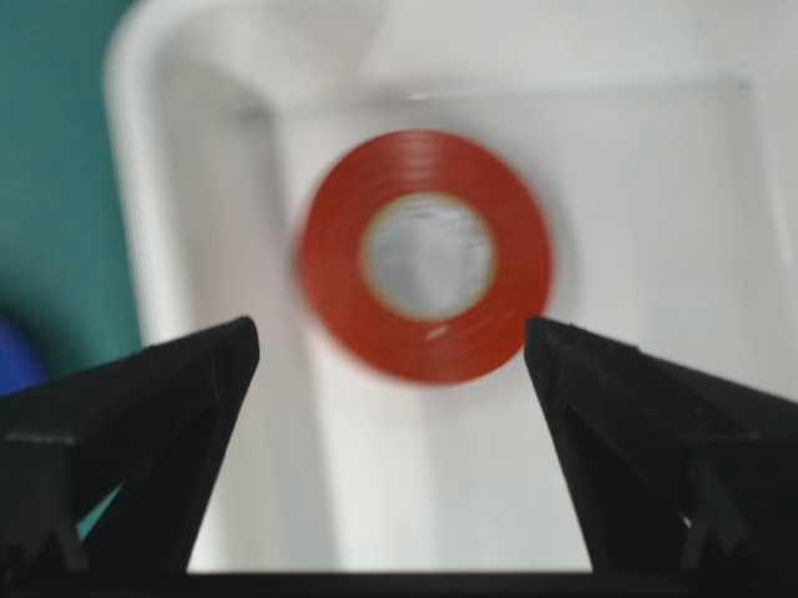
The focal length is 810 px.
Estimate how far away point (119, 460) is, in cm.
9.7
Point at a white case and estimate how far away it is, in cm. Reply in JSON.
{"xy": [672, 188], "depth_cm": 25.9}
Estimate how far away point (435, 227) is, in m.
0.246
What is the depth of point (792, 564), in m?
0.078
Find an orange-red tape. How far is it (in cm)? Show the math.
Location: (425, 356)
Edges: (311, 199), (538, 313)
Apparent size = sqrt((538 - 311)**2 + (313 - 199)**2) = 254 px
Real size ~ 7.3 cm
Depth = focal length * real size / apparent size = 810 * 7.3 / 254 = 23.3 cm
